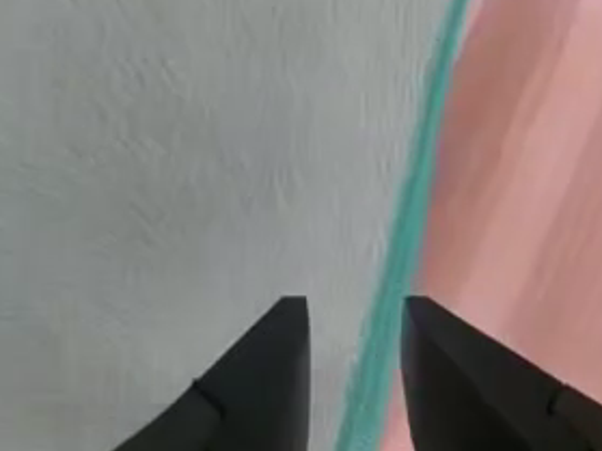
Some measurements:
Q1. distance camera the teal-stitched hem at (430, 141)
[m] Just the number.
A1. 0.144

Q2. What's nearer the camera in this picture, the spot at pixel (497, 11) or the spot at pixel (152, 20)?
A2. spot at pixel (152, 20)

Q3. Of the spot at pixel (542, 173) and the spot at pixel (294, 383), which is a longer way from the camera?
A3. spot at pixel (542, 173)

Q4. Please report the distance between the lens and the spot at pixel (124, 370). [m] Just the number.
A4. 0.126

Q5. Report the point-to-point distance between the spot at pixel (124, 370) and the spot at pixel (119, 402). [m] Just the number.
A5. 0.007

Q6. what is distance between the teal-stitched hem at (430, 141) and the spot at pixel (294, 383)
[m] Just the number.
A6. 0.079

Q7. Measure how far the spot at pixel (359, 50) and the spot at pixel (542, 173) are from each other. [m] Just the number.
A7. 0.060

